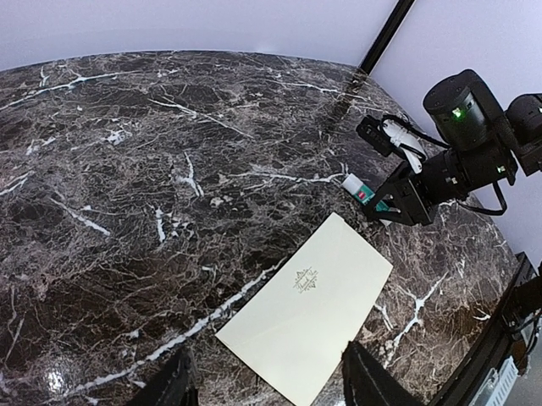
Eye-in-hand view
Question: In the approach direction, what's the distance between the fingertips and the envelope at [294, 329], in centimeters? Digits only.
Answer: 12.8

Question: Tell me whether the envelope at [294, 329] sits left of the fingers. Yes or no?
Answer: no

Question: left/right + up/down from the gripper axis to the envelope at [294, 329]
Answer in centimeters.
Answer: 2.6 to the right / 13.0 down

